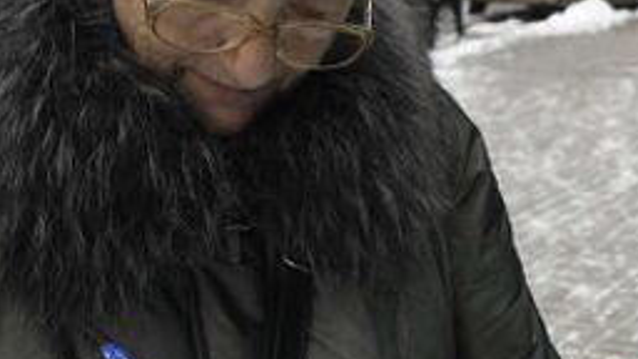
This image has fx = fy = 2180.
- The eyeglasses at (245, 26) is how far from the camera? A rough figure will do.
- 126 cm or so.
